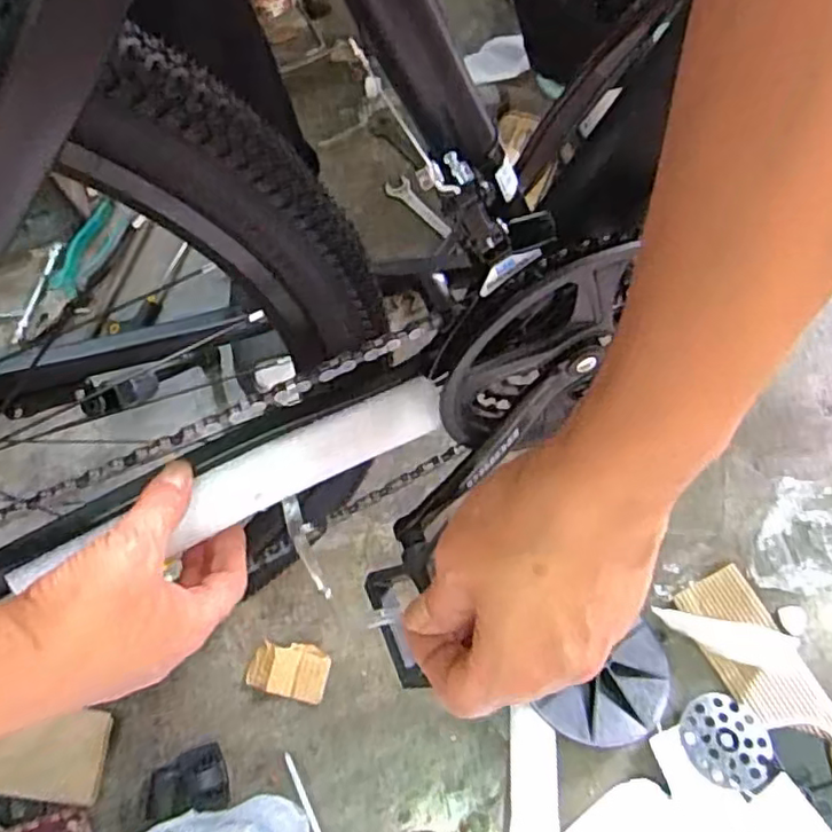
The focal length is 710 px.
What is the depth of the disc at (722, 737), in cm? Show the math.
Edge pixels: (687, 704), (767, 783)
Actual size: about 9.4 cm
Size in pixels = sqrt((767 - 687)^2 + (783 - 704)^2) = 112 px
Depth = focal length * actual size / size in pixels = 710 * 9.4 / 112 = 59.6 cm
